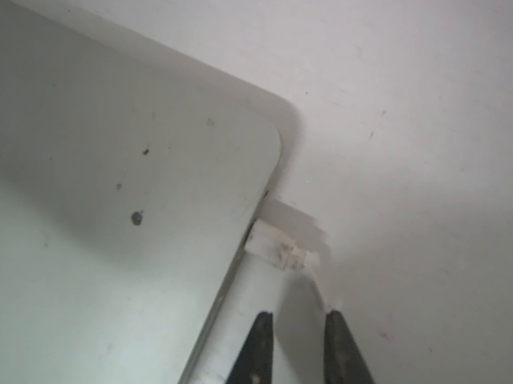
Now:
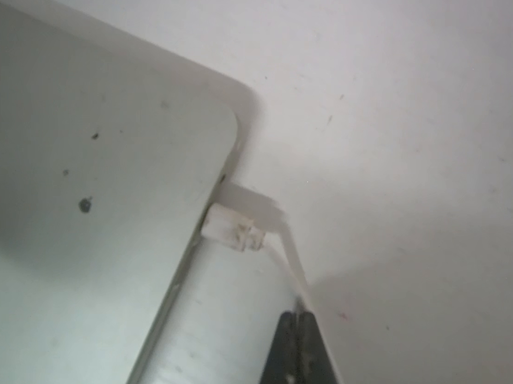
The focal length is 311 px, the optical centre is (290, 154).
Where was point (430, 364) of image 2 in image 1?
out of view
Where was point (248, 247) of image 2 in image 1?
[290, 266]
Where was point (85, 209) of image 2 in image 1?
[136, 222]
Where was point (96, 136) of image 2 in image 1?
[146, 152]
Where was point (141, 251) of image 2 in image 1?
[189, 263]
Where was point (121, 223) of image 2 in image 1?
[170, 236]
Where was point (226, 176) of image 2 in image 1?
[268, 193]
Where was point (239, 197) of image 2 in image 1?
[280, 213]
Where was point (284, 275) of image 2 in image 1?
[325, 291]
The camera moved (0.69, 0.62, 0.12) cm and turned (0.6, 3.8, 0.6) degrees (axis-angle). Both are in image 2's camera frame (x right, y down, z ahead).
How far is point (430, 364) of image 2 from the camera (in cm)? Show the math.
Same point in image 1: out of view, so can't triangulate
Depth: about 9.4 cm
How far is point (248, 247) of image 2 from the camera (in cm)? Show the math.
Same point in image 1: (290, 266)
Lens distortion: small, but non-square pixels can throw off triangulation
Depth: about 9.9 cm
